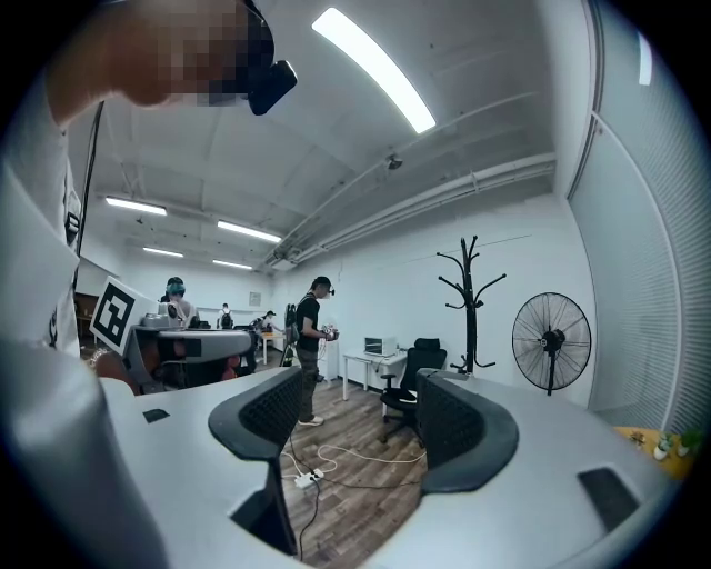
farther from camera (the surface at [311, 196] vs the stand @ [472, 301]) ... surface at [311, 196]
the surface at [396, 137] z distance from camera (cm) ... 191
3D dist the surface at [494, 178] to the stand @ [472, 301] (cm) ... 166
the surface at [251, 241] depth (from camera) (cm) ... 440
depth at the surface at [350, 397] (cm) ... 242
